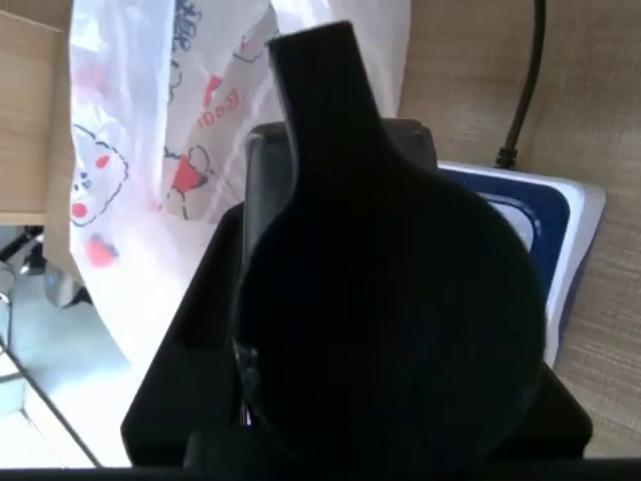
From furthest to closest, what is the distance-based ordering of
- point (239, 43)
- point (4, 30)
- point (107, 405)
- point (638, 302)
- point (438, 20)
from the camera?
point (107, 405)
point (4, 30)
point (239, 43)
point (438, 20)
point (638, 302)

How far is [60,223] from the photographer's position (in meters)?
0.57

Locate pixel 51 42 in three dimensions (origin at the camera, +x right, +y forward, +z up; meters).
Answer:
(-0.367, 0.558, 0.271)

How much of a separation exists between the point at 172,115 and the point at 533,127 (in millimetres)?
245

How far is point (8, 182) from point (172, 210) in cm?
38.6

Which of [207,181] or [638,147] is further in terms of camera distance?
[207,181]

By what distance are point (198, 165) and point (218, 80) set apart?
7.9cm

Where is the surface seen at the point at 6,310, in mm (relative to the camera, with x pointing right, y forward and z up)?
(-1823, 2355, -407)

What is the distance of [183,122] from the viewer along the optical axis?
0.34 m

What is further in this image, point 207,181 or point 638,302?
point 207,181

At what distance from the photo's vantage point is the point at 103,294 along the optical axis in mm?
322

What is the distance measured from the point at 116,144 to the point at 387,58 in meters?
0.19

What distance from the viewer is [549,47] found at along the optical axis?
0.770ft

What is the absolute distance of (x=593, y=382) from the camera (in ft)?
0.73

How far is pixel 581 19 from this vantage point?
22.7cm

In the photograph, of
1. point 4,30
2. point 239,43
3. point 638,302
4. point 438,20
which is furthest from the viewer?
point 4,30

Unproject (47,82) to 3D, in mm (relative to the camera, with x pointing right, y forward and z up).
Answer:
(-381, 571, 221)

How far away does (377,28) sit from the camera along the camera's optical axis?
0.25 m

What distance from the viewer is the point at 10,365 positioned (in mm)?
2233

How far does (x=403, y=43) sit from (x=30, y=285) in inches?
99.38

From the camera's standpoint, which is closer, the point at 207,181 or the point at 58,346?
the point at 207,181

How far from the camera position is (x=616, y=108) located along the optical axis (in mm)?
218

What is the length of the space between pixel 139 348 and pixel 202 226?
0.380 ft
